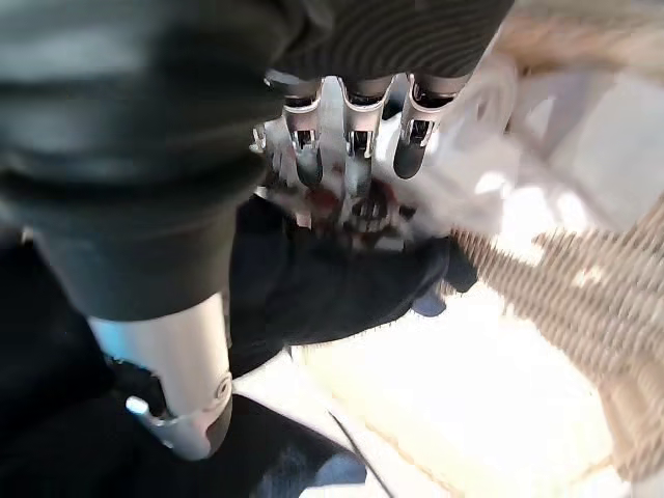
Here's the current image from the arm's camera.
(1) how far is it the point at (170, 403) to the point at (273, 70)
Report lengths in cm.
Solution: Approximately 7.8 centimetres.
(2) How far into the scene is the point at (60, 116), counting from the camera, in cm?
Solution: Maybe 4.4 centimetres.
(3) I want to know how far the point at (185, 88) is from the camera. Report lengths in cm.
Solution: Roughly 4.6 centimetres from the viewpoint.
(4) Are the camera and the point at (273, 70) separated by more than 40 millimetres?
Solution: Yes.
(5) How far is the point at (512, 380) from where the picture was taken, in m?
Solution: It's 0.305 metres away.
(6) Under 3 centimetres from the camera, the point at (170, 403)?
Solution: No.
